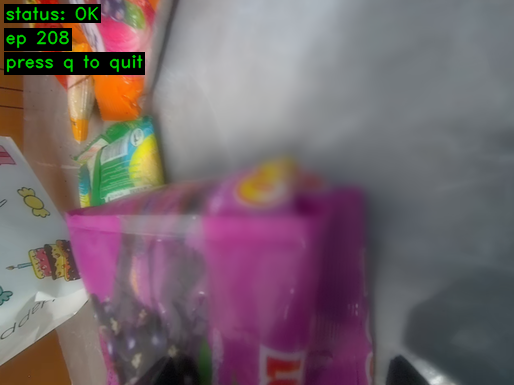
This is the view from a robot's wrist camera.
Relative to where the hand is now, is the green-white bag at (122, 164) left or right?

left

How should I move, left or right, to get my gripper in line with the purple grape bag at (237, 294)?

left

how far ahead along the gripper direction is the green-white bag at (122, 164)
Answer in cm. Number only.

13.1

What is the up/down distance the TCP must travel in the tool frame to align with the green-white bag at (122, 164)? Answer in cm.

2.9 up

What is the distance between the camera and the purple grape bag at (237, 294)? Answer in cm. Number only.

7.7

